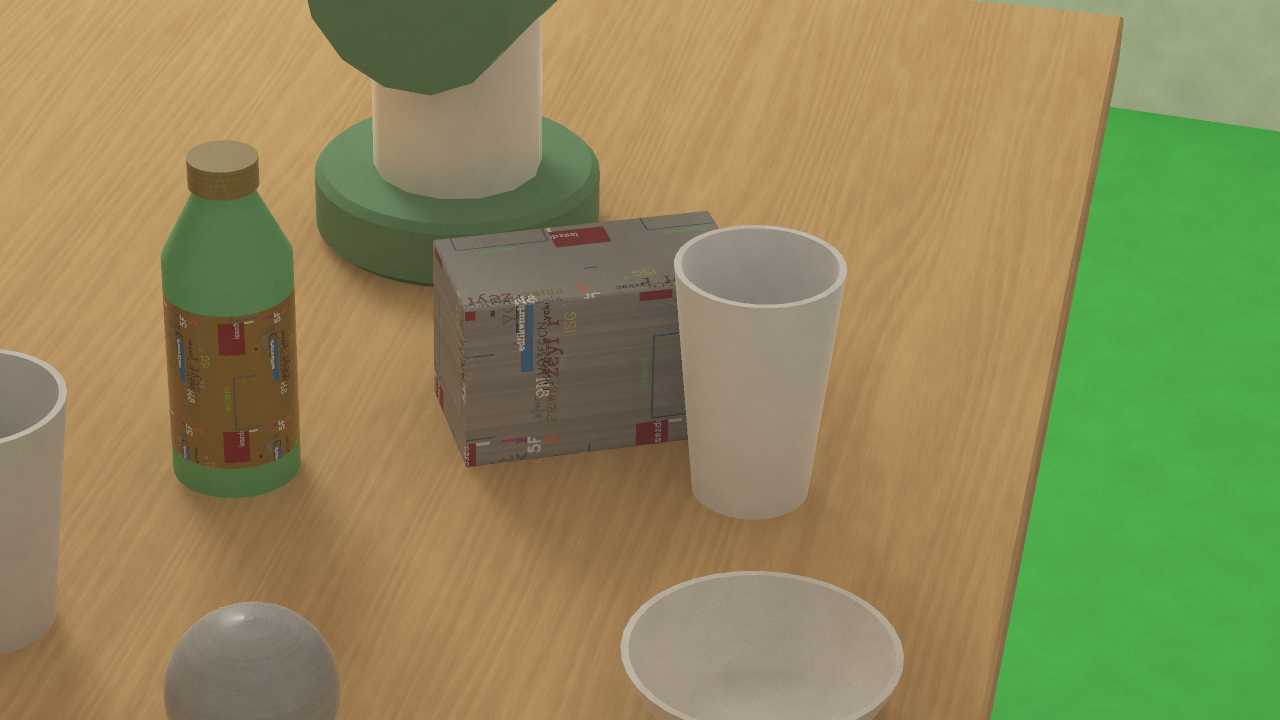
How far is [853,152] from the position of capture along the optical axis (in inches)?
66.03

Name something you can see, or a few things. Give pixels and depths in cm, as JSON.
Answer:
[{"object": "cup", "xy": [755, 362], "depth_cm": 132.0}, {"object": "bottle", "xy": [230, 331], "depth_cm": 133.3}]

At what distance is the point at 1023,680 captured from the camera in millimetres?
2768

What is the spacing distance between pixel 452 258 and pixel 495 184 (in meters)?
0.154

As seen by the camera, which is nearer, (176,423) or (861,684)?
(861,684)

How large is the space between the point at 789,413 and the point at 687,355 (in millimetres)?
50

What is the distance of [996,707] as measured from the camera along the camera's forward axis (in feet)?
8.968

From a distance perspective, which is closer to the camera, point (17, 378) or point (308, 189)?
point (17, 378)

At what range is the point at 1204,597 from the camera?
2.885 meters

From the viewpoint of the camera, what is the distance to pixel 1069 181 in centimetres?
165.4

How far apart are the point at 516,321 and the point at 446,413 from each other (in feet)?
0.268

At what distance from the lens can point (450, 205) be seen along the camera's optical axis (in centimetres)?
153.9

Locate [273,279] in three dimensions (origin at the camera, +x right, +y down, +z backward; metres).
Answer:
(-0.154, -0.034, -1.331)

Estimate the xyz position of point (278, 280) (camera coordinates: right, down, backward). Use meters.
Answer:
(-0.152, -0.033, -1.334)

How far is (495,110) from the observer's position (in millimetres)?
1528

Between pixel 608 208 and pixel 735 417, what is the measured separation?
0.986 ft

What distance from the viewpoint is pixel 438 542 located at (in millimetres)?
1348
